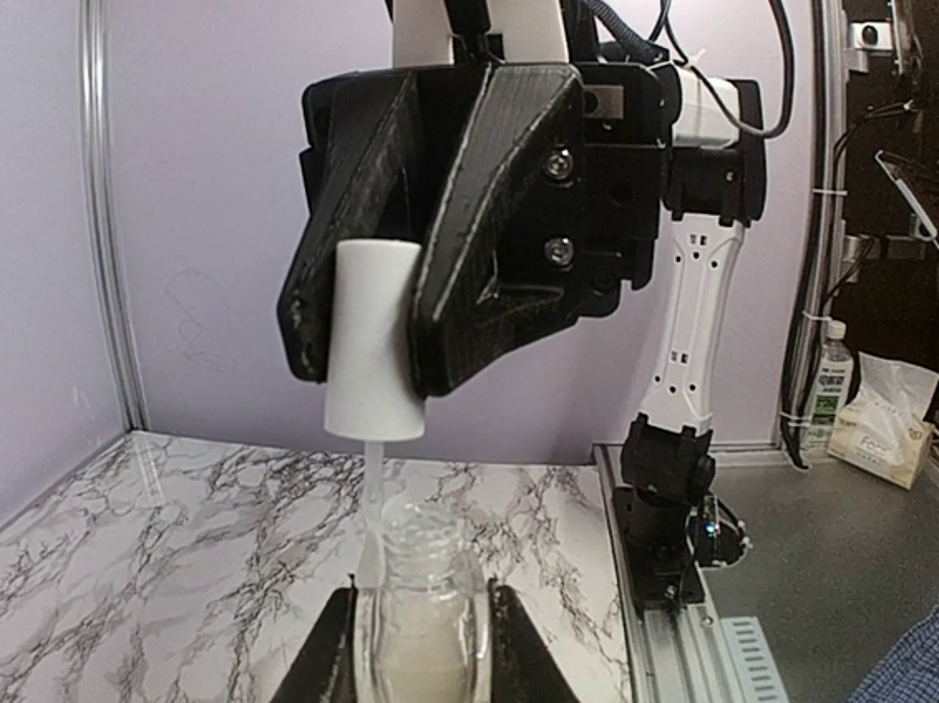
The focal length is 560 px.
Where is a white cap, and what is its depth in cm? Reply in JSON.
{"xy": [375, 335], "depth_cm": 8.3}
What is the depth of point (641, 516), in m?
0.501
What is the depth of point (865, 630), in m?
0.344
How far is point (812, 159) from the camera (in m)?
0.575
